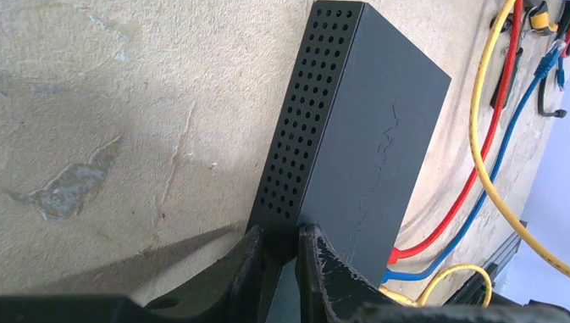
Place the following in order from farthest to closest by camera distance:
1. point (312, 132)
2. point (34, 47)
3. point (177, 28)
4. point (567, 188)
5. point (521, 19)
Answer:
point (567, 188) > point (521, 19) > point (312, 132) > point (177, 28) > point (34, 47)

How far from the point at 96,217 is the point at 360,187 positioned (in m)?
0.107

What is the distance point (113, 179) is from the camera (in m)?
0.113

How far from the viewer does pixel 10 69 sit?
88 mm

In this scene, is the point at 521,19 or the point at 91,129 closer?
the point at 91,129

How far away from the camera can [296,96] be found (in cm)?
14.8

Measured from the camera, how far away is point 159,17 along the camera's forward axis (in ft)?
0.355

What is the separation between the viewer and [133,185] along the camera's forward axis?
0.386ft

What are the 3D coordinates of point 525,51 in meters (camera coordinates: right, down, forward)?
(0.256, -0.117, 0.372)

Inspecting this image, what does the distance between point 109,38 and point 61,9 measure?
1.2cm

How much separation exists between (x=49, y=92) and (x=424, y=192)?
26.7 cm

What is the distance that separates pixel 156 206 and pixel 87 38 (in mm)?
55

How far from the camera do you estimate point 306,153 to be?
0.469 ft

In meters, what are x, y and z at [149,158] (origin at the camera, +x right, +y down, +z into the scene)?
(-0.043, -0.001, 0.118)

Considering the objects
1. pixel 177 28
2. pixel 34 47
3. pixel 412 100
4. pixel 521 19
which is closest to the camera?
pixel 34 47

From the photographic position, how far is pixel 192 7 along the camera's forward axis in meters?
0.114

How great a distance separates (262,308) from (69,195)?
8.2cm

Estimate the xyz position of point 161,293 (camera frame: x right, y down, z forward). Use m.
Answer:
(-0.046, 0.049, 0.137)

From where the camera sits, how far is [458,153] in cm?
32.3

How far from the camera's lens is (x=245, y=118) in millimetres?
141

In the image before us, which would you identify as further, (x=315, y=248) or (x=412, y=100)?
(x=412, y=100)

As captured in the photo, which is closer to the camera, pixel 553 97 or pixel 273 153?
pixel 273 153

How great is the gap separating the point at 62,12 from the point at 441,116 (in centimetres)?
25.0
